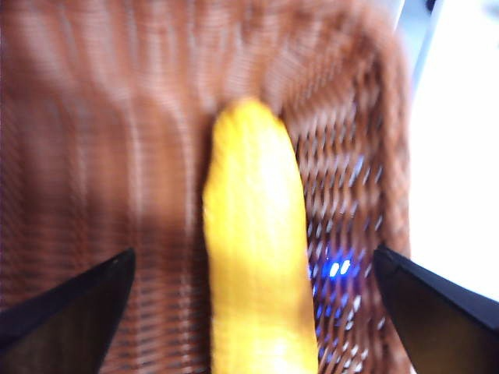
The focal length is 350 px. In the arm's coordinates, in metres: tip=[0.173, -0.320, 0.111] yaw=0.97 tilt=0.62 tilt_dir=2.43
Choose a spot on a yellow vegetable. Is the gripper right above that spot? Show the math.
Yellow vegetable: at (257, 257)
Spot straight below the gripper: (246, 266)
Error right in the image ≈ 0.007 m
Error up in the image ≈ 0.005 m
Image right, in the arm's axes = (cos(yaw), sin(yaw)) = (cos(0.97), sin(0.97)) = (0.565, 0.825)
Image up, in the arm's axes = (-sin(yaw), cos(yaw)) = (-0.825, 0.565)
Move = error right × image right + error up × image up = 0.007 × (0.565, 0.825) + 0.005 × (-0.825, 0.565) = (0.000, 0.009) m
Target = tip + move = (0.173, -0.320) + (0.000, 0.009) = (0.173, -0.311) m
Distance to move = √(0.000² + 0.009²) = 0.009 m
Lined up (within 0.02 m)? 0.009 < 0.02, so yes
